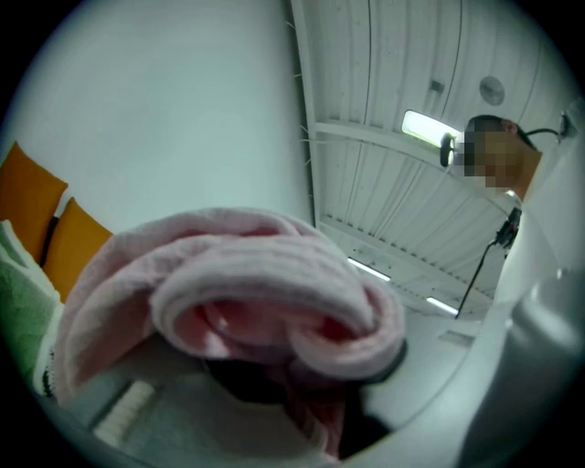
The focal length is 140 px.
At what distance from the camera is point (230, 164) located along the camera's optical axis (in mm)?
1015

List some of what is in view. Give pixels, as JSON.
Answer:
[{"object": "pink cloth", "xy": [274, 284]}]

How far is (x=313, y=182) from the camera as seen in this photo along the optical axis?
7.024 ft

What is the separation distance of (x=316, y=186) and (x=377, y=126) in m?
1.229

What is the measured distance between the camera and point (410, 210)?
1.664 metres

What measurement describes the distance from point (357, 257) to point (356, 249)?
471mm

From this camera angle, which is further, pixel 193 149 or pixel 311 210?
pixel 311 210

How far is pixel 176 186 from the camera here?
73.2cm

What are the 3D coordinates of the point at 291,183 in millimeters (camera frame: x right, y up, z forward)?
(-67, 706, 1869)

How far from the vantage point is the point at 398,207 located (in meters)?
1.777

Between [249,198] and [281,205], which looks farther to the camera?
[281,205]

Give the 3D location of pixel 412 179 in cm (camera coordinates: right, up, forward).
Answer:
(143.0, 66.2, 133.0)

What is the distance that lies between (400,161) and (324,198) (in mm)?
1517

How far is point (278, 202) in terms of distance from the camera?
1.822 meters

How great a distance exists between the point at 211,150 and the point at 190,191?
0.336 metres

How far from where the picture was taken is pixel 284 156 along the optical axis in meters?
1.511

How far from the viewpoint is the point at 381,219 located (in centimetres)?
217.6

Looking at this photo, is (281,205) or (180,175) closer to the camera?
(180,175)
